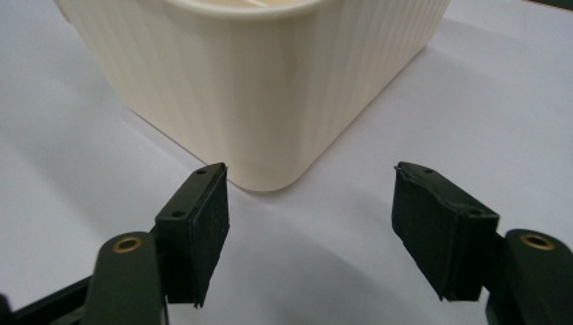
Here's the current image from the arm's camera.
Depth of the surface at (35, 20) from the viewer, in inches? Around 9.6 inches.
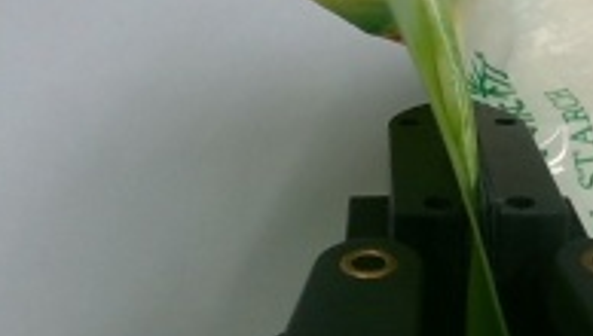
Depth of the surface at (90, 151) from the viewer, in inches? Around 6.7 inches.
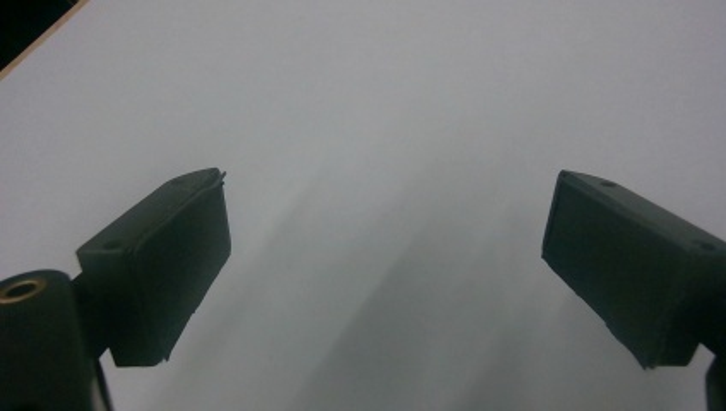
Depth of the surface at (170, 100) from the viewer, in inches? Around 8.5 inches.
